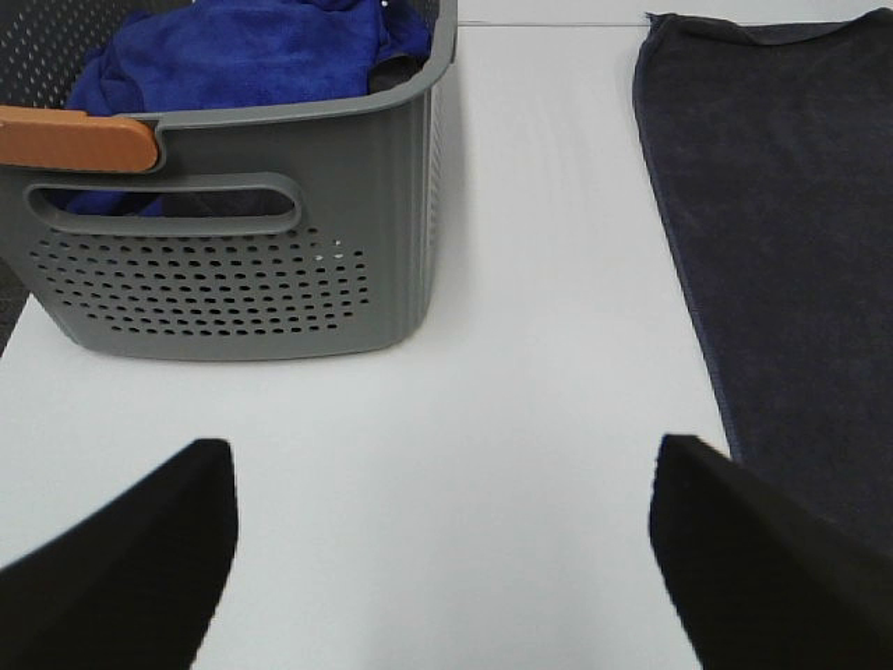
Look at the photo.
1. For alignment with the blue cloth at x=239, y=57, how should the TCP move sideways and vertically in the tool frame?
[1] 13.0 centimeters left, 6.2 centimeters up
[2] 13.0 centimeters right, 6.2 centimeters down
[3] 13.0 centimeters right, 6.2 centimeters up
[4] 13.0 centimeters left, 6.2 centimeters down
1
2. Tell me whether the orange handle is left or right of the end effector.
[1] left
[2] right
1
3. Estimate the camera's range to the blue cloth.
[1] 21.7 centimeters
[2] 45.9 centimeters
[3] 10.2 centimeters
2
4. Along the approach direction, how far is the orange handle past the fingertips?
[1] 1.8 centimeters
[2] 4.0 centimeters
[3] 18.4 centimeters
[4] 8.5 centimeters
3
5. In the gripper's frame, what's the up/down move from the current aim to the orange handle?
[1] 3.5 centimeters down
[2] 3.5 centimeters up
2
